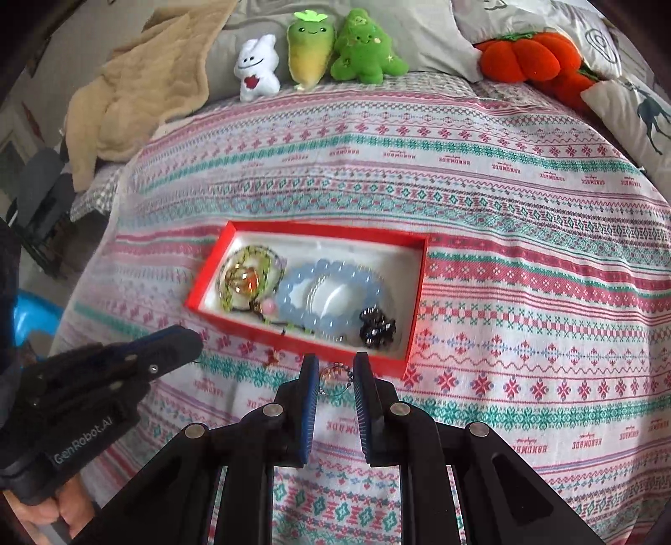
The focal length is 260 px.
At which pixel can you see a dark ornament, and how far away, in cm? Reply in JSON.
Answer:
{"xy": [378, 328], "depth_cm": 15.7}

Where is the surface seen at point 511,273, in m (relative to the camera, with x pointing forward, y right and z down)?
(0.190, 0.155, -0.019)

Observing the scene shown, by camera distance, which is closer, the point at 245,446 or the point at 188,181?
the point at 245,446

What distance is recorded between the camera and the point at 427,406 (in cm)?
16.7

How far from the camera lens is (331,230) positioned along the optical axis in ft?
0.644

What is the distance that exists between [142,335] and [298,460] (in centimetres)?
26.2

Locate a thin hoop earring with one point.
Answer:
(334, 380)

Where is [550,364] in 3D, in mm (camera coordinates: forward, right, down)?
(154, 177, 57)

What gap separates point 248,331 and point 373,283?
3.83 inches

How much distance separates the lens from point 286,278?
198 mm

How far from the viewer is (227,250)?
0.731ft

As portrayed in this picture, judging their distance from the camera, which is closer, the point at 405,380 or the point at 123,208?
the point at 405,380

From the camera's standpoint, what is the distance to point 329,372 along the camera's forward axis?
7.75 inches

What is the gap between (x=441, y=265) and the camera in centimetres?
21.5

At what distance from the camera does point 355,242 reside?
0.645ft

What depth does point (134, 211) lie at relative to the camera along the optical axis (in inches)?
15.03

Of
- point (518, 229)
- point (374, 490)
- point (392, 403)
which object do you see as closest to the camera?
point (392, 403)

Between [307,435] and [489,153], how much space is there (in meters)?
0.354

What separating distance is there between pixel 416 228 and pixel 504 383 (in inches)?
6.17
